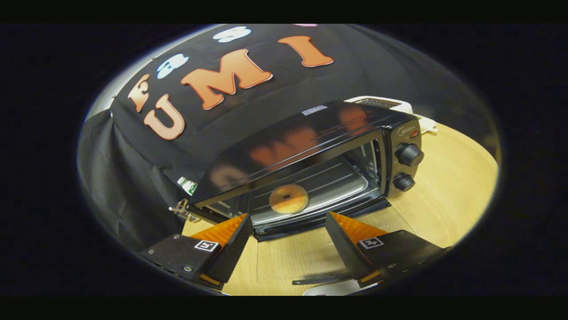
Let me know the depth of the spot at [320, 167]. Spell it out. twelve inches
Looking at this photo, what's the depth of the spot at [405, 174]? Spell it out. seven inches
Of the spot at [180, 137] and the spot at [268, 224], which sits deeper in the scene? the spot at [180, 137]
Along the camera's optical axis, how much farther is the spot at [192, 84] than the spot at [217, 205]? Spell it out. eleven inches
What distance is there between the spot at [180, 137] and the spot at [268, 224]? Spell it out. thirty-three inches
